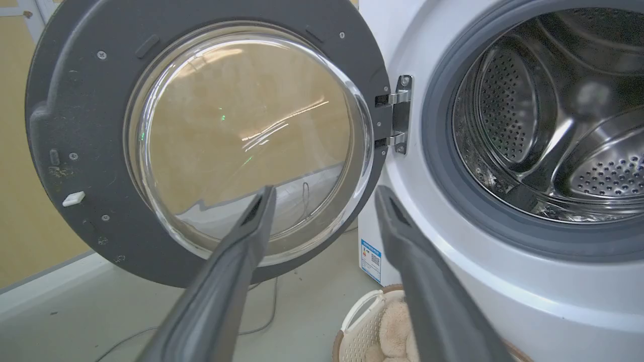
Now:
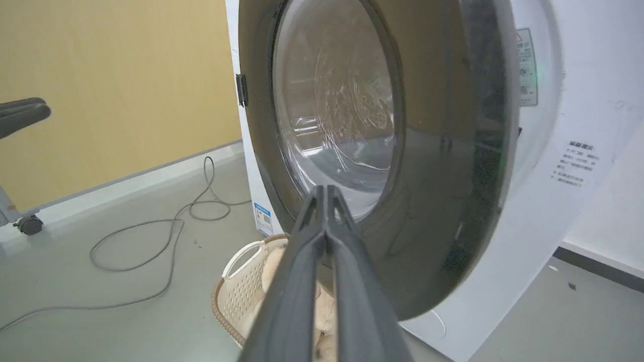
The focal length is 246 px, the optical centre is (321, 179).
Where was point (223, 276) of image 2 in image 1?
[342, 330]
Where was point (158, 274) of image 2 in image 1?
[262, 304]
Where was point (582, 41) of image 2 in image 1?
out of view
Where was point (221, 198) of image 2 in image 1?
hidden
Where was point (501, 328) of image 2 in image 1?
out of view
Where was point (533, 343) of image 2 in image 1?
out of view
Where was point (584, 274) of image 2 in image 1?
out of view
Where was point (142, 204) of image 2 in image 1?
hidden
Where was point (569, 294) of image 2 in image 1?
out of view
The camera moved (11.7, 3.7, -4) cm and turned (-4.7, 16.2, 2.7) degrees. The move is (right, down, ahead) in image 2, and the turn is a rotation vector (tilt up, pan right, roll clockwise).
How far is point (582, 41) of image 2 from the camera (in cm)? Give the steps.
Same point in image 1: out of view, so can't triangulate
Depth by eye ≈ 20.3 cm
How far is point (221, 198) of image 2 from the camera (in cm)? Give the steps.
Same point in image 1: hidden, so can't triangulate
Depth by eye ≈ 94.5 cm
